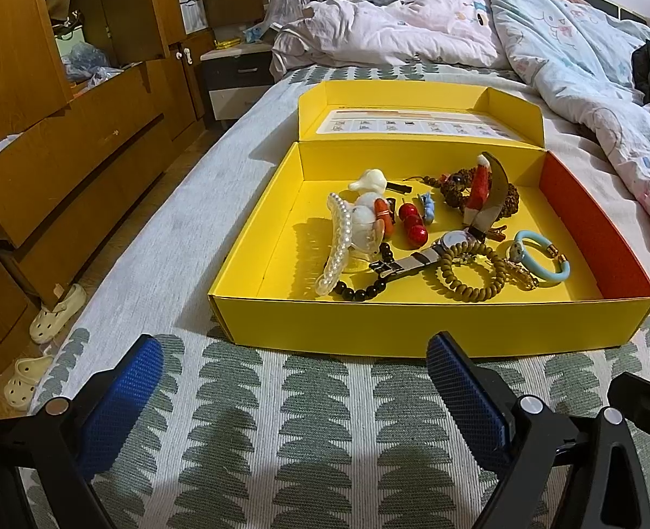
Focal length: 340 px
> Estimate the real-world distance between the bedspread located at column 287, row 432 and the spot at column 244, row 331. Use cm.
7.8
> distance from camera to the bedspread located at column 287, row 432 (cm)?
20.3
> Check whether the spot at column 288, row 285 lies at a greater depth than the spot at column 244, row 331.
Yes
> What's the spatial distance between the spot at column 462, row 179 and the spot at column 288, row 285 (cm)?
23.5
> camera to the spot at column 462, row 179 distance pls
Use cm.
36.0
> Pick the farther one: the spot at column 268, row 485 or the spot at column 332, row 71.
spot at column 332, row 71
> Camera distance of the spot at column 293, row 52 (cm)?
89.5
